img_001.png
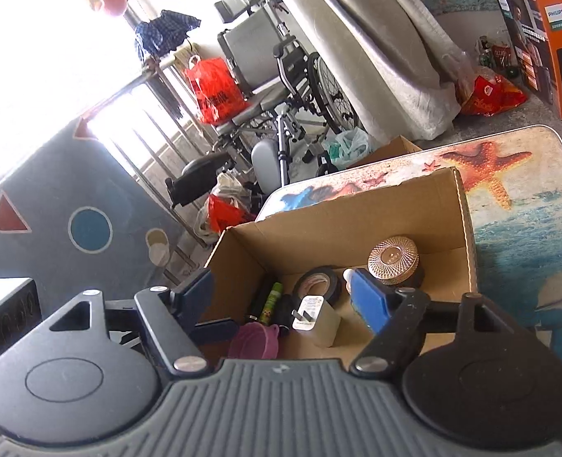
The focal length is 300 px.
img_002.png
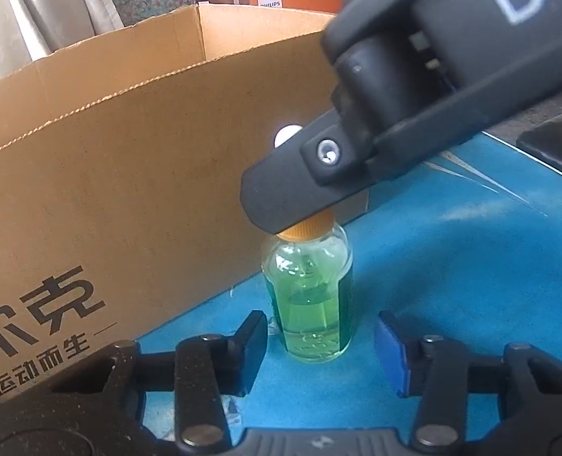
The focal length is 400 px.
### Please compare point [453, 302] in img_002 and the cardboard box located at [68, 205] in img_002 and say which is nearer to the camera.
The cardboard box located at [68, 205] in img_002

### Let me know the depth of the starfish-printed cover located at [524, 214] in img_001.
0.30 meters

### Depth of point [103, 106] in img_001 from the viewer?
1.35 meters

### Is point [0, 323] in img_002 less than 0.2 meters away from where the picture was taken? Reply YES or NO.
YES

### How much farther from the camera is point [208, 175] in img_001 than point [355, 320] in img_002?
1.05 meters

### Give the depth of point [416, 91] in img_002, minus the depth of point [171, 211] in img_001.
-1.59 meters

